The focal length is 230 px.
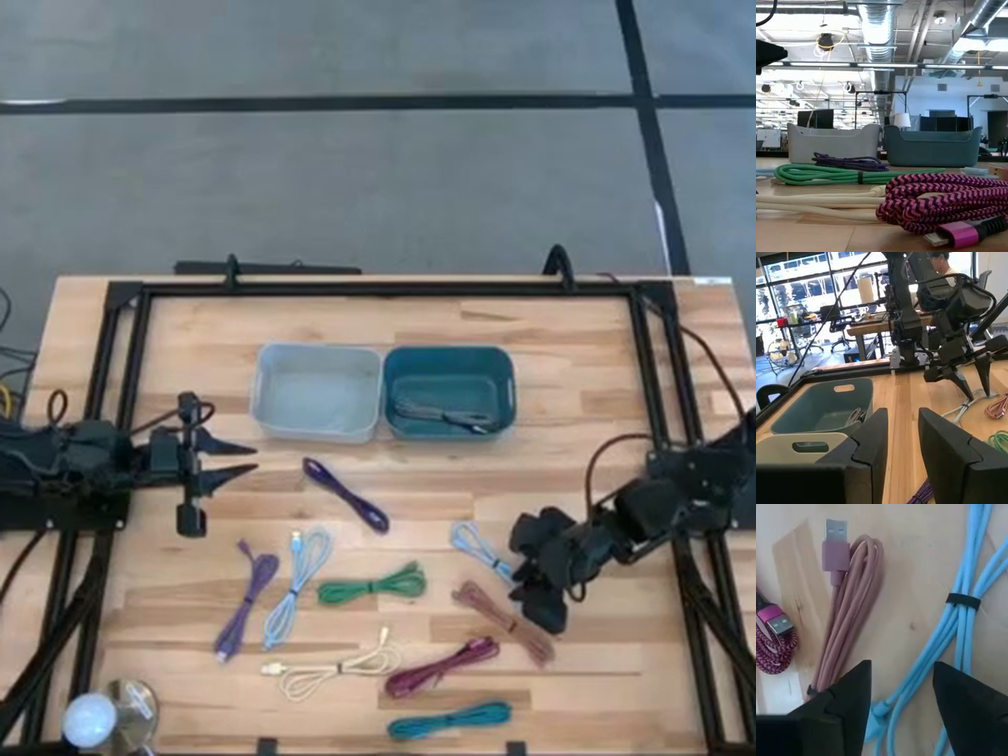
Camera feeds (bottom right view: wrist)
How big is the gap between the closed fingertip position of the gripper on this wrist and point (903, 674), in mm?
8

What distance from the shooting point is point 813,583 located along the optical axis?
135mm

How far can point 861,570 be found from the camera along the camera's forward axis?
11.5 centimetres

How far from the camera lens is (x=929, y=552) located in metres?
0.103

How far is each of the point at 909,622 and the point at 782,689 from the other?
90 mm

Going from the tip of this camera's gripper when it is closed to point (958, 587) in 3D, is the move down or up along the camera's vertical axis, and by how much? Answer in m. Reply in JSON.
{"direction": "up", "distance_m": 0.037}

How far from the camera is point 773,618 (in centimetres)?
14.1

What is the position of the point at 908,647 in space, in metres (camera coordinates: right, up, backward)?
(0.012, -0.008, -0.101)

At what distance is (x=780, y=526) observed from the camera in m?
0.153

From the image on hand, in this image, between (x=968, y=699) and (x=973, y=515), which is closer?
(x=968, y=699)

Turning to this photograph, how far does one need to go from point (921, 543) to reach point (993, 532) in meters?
0.030

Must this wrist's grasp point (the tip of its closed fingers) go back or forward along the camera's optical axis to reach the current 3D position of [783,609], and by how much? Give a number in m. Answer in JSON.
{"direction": "forward", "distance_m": 0.035}

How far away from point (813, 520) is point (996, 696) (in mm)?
137

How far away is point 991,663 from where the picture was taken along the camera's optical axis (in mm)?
90

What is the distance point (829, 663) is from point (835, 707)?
0.184ft

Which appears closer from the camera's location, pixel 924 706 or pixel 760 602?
pixel 924 706

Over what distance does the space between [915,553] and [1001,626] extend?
4.9 centimetres

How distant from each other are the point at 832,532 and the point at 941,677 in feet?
0.285

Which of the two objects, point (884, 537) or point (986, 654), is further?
point (884, 537)

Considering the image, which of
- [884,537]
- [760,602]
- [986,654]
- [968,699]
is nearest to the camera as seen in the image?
[968,699]

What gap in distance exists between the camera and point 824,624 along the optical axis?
5.08 inches

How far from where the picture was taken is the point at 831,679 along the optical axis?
0.119 meters

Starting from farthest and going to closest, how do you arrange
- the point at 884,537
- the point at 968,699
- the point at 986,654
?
the point at 884,537
the point at 986,654
the point at 968,699

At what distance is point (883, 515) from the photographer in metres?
0.115

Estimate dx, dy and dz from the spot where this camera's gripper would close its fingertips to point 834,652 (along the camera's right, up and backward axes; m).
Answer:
(-0.035, 0.008, -0.006)

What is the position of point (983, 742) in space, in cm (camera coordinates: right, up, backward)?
(2.9, -3.2, -6.3)

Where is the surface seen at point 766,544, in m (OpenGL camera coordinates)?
(-0.081, 0.060, -0.158)
